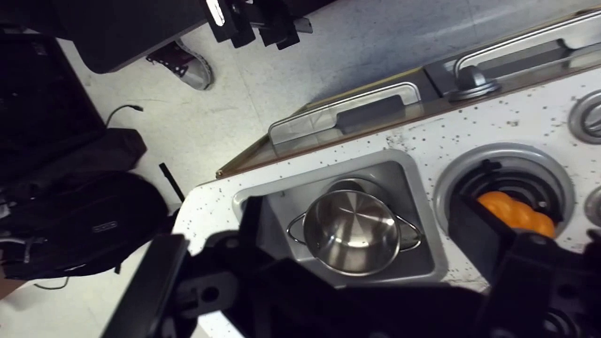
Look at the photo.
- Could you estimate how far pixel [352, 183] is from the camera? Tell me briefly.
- The distance from the camera to pixel [352, 183] is 49.5 cm.
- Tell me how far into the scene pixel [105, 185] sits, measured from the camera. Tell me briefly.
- Pixel [105, 185] appears at a camera distance of 113.2 cm.
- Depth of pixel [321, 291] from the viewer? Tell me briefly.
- In this image, the depth of pixel [321, 291] is roughly 8.4 cm.
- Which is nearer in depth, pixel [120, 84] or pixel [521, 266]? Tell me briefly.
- In the depth comparison of pixel [120, 84] and pixel [521, 266], the closer one is pixel [521, 266].
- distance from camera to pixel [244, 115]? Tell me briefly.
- Relative to the camera, pixel [244, 115] sits at a depth of 108.2 cm.
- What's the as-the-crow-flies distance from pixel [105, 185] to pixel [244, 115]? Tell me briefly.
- Pixel [105, 185] and pixel [244, 115] sit about 51.6 cm from each other.
